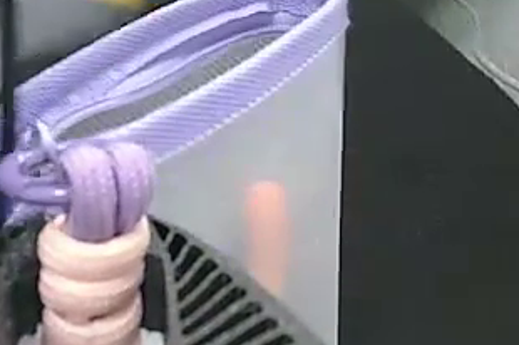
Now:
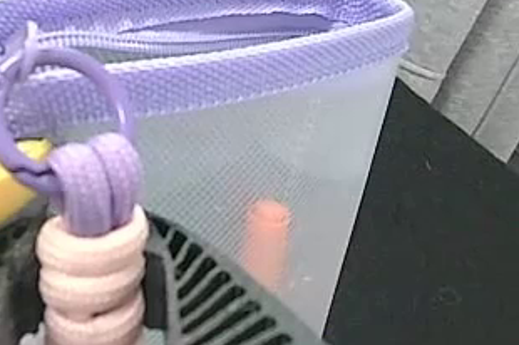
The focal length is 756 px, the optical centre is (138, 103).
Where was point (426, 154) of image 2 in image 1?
out of view
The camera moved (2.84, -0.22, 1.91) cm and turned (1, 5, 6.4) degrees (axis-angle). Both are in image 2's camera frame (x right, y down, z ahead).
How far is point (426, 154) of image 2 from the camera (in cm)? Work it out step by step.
Match in image 1: out of view, so can't triangulate
Estimated depth ≈ 40.1 cm
